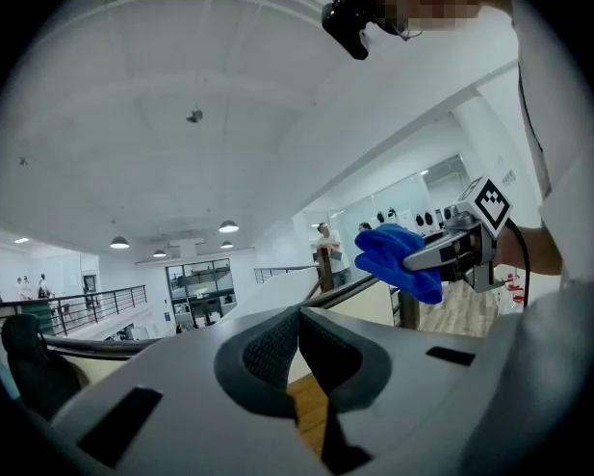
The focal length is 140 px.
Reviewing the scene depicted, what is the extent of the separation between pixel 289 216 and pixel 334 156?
179.8cm

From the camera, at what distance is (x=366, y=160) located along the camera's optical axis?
1464 mm

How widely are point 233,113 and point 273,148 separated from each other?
3.752 feet

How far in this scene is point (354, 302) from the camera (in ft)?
2.343

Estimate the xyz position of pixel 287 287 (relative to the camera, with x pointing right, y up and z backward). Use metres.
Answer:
(-0.145, -0.753, -2.128)

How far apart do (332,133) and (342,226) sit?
9.885 feet

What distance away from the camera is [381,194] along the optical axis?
123.27 inches

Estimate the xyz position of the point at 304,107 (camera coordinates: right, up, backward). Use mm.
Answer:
(132, 2167, -1915)

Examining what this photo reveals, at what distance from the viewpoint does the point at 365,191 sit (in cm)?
346.8

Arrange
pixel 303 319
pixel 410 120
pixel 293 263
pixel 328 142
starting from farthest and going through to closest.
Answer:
pixel 293 263 → pixel 328 142 → pixel 410 120 → pixel 303 319

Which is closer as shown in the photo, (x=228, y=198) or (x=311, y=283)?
(x=311, y=283)

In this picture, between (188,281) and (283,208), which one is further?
(188,281)

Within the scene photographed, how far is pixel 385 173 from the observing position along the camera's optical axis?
2916 mm

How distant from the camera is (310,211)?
156.30 inches

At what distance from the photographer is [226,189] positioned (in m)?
3.554

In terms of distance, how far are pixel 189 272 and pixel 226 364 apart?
697.9 cm

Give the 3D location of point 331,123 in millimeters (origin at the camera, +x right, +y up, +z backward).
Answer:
(476, 1558, -1646)

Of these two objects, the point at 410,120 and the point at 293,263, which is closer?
the point at 410,120

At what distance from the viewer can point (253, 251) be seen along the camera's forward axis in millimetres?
6236

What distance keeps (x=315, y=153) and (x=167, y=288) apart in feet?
22.698

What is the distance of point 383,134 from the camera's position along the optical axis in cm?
112.2

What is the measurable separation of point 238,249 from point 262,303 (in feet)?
16.107

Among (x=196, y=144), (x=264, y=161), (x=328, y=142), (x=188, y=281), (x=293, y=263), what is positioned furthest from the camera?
(x=188, y=281)
